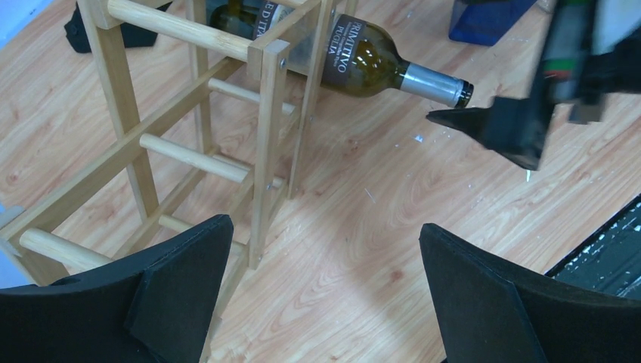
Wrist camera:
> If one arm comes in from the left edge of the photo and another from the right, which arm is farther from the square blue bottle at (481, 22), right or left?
left
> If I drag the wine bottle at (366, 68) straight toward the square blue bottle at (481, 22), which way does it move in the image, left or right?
right
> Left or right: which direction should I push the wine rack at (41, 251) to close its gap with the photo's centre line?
right
